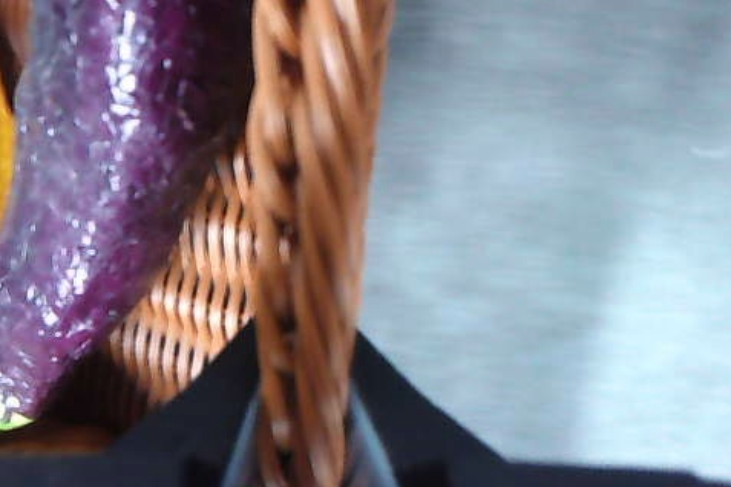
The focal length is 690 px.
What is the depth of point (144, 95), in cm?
12.5
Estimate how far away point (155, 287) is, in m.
0.176
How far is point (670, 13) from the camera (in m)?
0.148
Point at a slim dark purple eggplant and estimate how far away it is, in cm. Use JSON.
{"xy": [132, 95], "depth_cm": 12.5}
